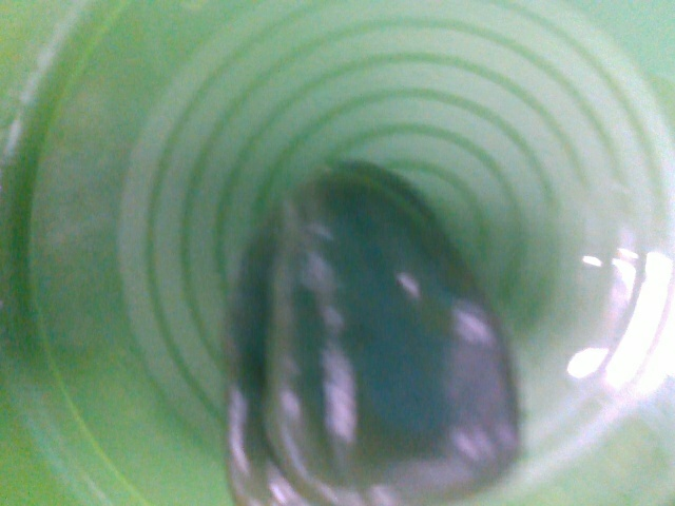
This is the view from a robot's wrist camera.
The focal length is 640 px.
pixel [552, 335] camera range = 129 mm
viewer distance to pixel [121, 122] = 133 mm
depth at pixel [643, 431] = 129 mm
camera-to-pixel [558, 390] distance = 130 mm
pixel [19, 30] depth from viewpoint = 132 mm
